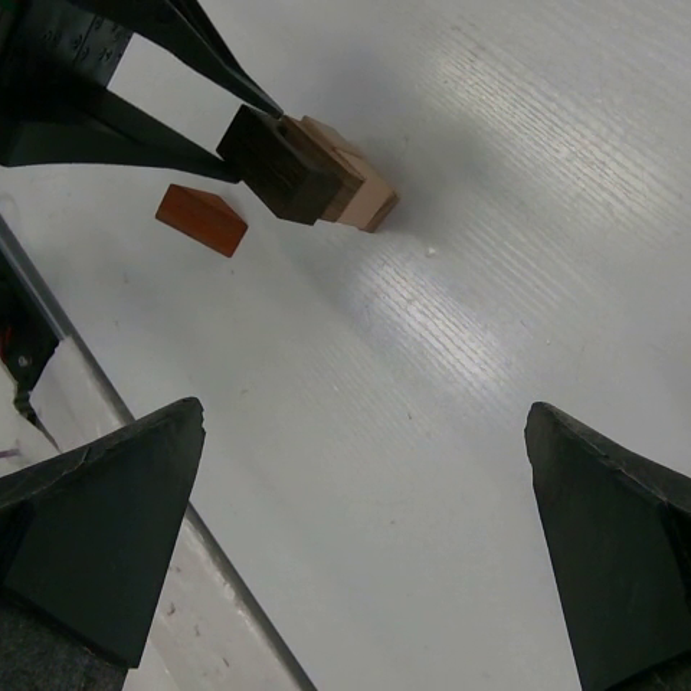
The width across the dark block near x=292, y=183 works out to 3.2 cm.
To grasp the reddish-brown block near x=200, y=215, the gripper must open about 3.5 cm.
The length of the dark block near x=292, y=183 is about 6.5 cm.
Based on the photo, the length of the reddish-brown block near x=200, y=215 is estimated at 5.8 cm.
In camera coordinates, the dark block near x=292, y=183 has a depth of 27.4 cm.
As the crow flies, the reddish-brown block near x=200, y=215 to the dark block near x=292, y=183 is 15.0 cm.
